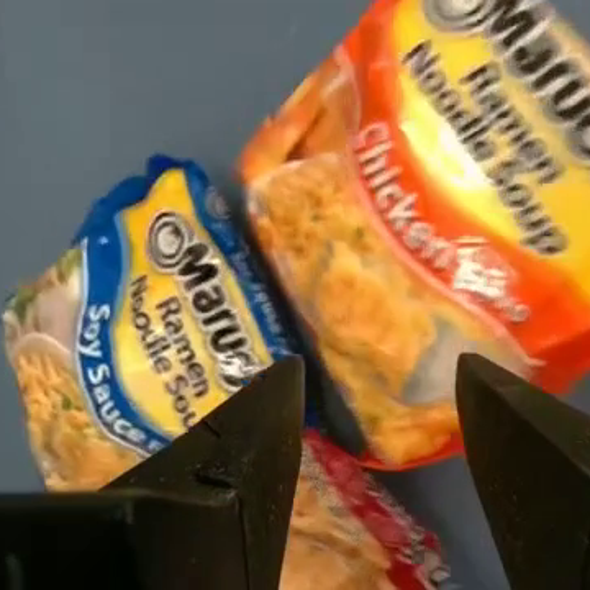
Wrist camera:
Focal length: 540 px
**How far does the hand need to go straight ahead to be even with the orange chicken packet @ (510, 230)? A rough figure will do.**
4 centimetres

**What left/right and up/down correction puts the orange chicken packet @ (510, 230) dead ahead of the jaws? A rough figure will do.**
3 centimetres right / 2 centimetres up

